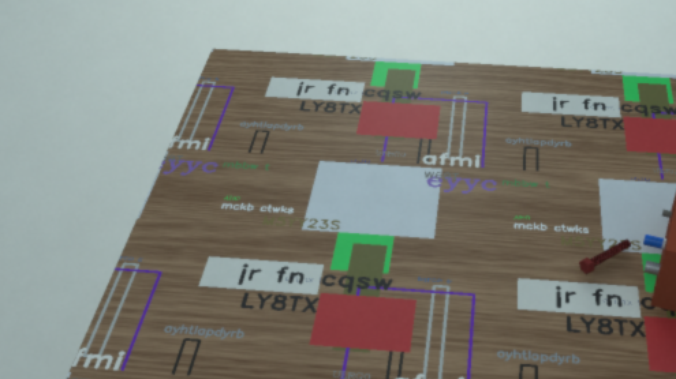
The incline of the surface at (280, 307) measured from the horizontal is 0°.
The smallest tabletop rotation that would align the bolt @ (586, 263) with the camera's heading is 62°.
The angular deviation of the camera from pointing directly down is 48°.
